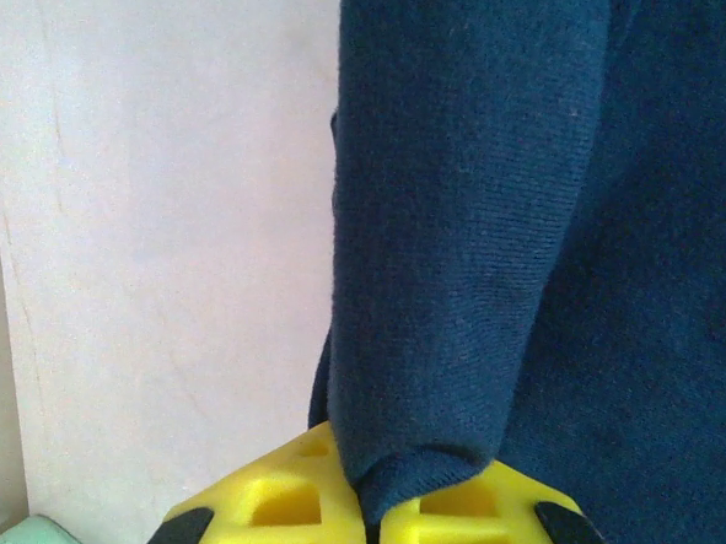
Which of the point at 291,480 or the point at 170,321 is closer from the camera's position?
the point at 291,480

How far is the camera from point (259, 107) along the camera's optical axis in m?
0.196

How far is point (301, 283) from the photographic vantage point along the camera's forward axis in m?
0.204

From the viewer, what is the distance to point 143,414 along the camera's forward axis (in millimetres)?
275

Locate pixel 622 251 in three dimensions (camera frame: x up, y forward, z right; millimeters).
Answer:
(6, 135, 73)

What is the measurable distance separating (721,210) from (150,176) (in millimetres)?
226

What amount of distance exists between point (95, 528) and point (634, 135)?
388 mm

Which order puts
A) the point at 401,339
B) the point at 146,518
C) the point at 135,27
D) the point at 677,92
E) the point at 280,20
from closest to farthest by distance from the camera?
the point at 401,339
the point at 677,92
the point at 280,20
the point at 135,27
the point at 146,518

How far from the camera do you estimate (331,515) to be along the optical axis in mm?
62

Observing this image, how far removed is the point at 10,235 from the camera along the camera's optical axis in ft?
0.988

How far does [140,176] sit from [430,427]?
0.220 m

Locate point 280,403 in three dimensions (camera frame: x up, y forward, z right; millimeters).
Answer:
(-61, 223, -38)

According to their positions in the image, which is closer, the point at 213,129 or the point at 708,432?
the point at 708,432

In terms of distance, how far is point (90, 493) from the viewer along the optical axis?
0.320 m

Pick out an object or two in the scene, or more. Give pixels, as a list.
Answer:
- navy cloth (489,226)

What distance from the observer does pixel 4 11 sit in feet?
0.850

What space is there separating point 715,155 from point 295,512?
13.1 centimetres

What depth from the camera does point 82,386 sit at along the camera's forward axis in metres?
0.298
